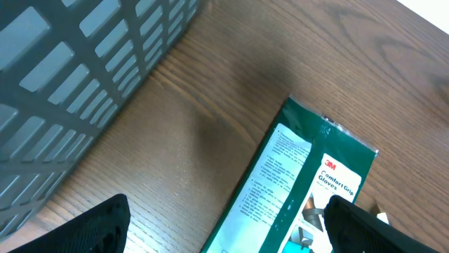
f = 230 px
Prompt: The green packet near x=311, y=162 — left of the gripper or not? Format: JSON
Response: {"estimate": false}

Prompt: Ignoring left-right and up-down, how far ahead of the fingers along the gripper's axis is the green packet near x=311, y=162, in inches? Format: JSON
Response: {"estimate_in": 6.4}

